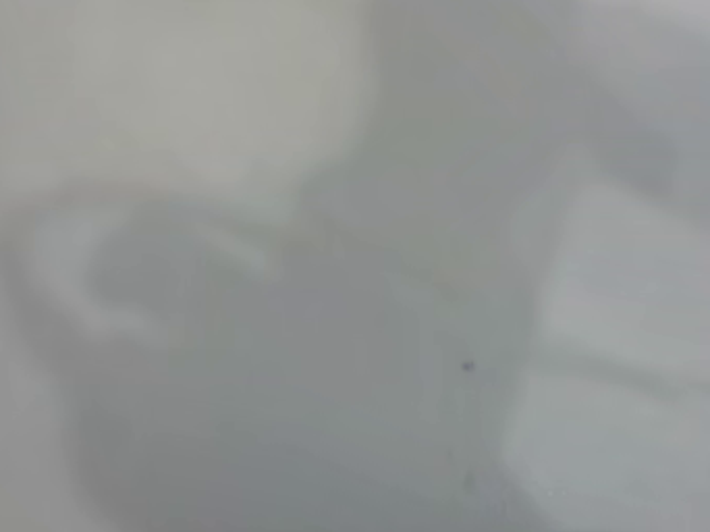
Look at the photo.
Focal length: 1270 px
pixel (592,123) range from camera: 40 centimeters
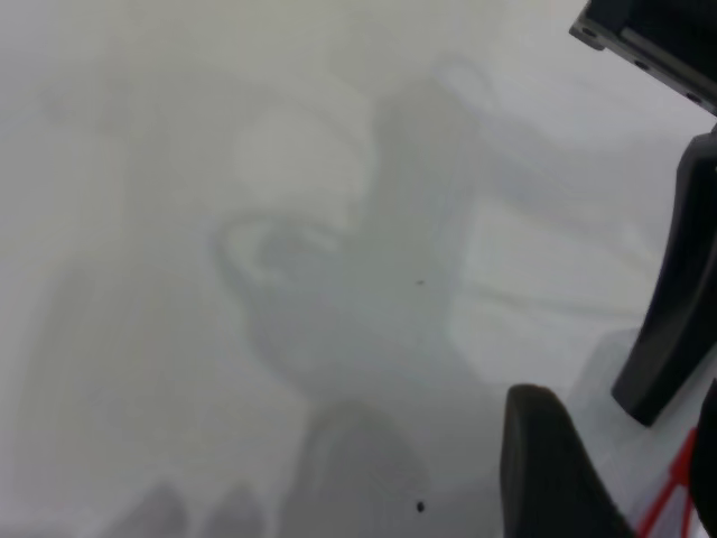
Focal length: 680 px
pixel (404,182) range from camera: 40 centimeters
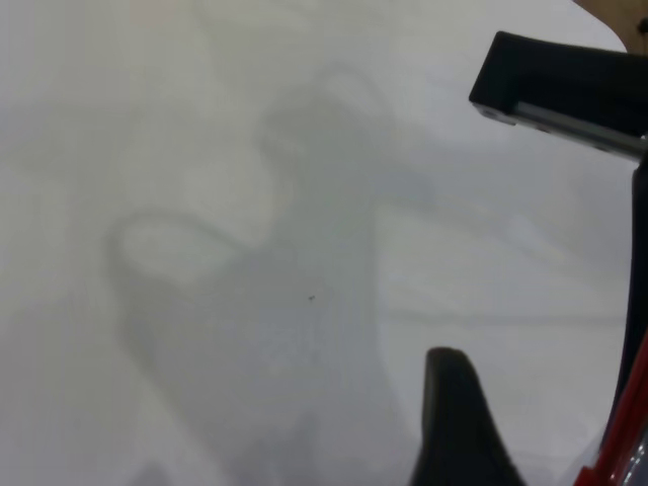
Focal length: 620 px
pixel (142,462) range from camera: 24 centimeters
